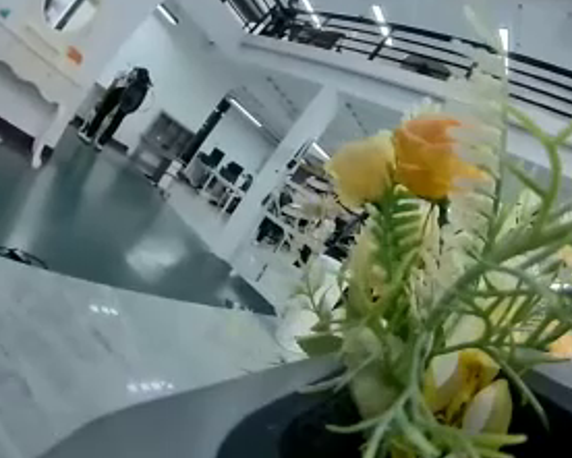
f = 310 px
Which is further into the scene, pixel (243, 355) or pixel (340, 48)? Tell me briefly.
That would be pixel (340, 48).
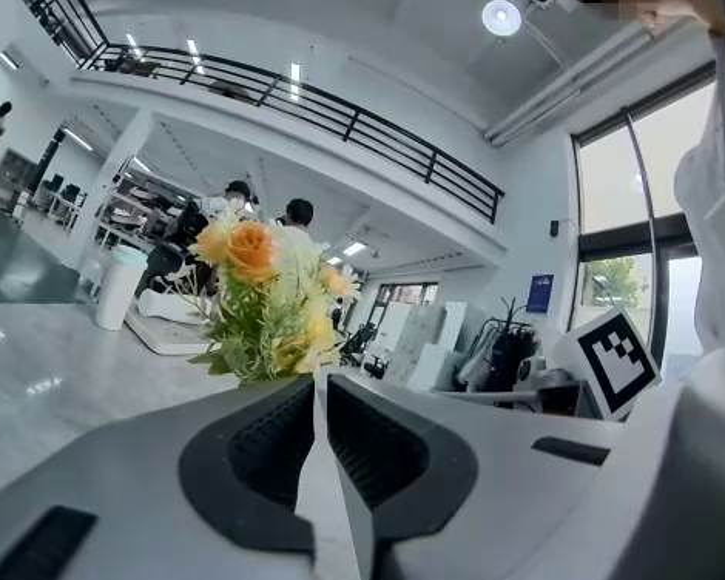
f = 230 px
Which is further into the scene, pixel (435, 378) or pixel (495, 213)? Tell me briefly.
That would be pixel (495, 213).
